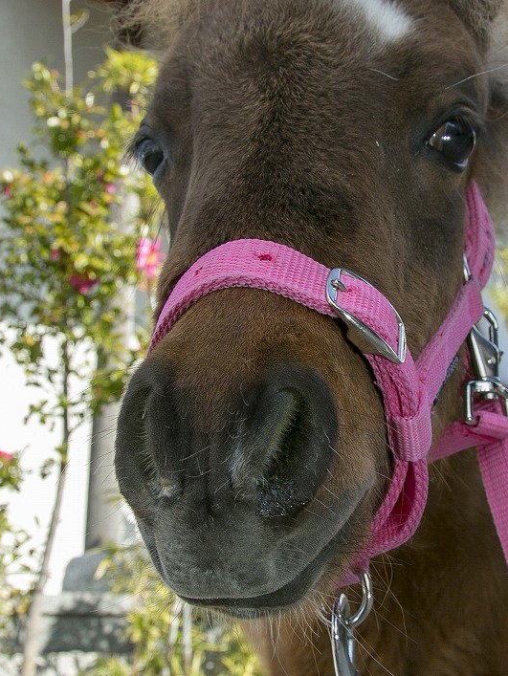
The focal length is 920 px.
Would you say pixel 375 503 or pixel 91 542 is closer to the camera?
pixel 375 503

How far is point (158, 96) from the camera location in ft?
5.49

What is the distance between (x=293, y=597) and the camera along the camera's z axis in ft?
3.68

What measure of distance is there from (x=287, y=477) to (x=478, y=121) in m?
0.85

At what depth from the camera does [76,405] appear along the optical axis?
4.15 meters

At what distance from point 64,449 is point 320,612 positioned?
253 centimetres

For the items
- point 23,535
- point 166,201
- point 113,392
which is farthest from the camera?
point 23,535

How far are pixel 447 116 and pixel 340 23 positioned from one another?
9.3 inches

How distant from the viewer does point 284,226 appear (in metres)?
1.24

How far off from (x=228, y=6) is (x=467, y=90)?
463 millimetres

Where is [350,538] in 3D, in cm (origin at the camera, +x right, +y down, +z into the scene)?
(12, 26, 118)

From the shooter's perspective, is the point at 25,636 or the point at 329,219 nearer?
the point at 329,219

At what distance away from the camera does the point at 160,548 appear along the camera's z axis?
1084 mm

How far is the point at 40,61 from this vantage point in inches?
235

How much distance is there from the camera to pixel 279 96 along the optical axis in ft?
4.52

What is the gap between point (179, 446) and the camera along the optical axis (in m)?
1.03

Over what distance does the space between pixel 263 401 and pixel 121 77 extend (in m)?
3.42

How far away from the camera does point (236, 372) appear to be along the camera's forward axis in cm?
102

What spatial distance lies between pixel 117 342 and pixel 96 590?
1532 mm

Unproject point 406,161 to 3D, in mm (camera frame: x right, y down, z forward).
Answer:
(246, -287, 1465)

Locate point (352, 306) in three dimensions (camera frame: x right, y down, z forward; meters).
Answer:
(0.12, -0.04, 1.15)

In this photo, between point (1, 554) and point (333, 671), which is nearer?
point (333, 671)

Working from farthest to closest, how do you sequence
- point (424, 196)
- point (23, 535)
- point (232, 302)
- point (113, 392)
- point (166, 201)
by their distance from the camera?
point (23, 535), point (113, 392), point (166, 201), point (424, 196), point (232, 302)
